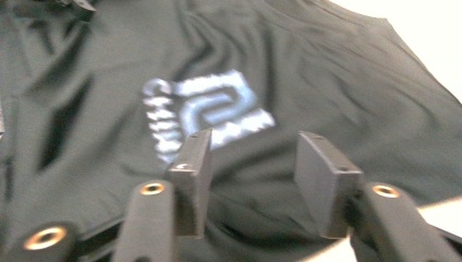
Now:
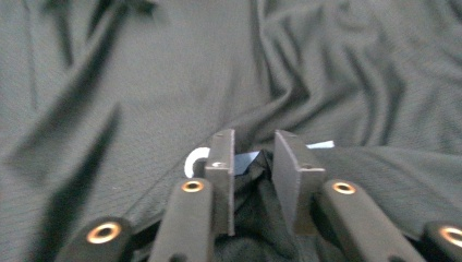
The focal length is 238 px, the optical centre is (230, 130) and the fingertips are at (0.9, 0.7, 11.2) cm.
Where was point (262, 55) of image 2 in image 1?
[187, 34]
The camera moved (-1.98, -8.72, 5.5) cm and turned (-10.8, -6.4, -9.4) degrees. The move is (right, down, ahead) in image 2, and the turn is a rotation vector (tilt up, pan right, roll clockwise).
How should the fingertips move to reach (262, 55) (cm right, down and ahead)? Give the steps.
Match in image 1: (187, 34)
Lens distortion: small
Corrected for the turn = (187, 34) rotated by (10.8, 6.4, 9.4) degrees = (233, -26)
Parallax in y = -26 − 55 = -81 px
Pixels from centre = -26 − 130 = -156 px
Depth = (focal length × move down − pixels from centre × move ahead) ÷ parallax = (238 × (-8.72) − (-156) × 5.5) ÷ (-81) = (-2075.36 − (-858)) ÷ (-81) = -1217.36 ÷ (-81) = 15.0 cm
Right of the camera = (x − centre x) × depth ÷ focal length = (262 − 230) × 15.0 ÷ 238 = 2.0 cm
Down from the camera = (y − centre y) × depth ÷ focal length = (55 − 130) × 15.0 ÷ 238 = -4.7 cm
From the fingertips = (right, down, depth) − fingertips = (2.0, -4.7, 15.0) − (0.9, 0.7, 11.2) = (1.1, -5.4, 3.8) cm
Between the fingers? no
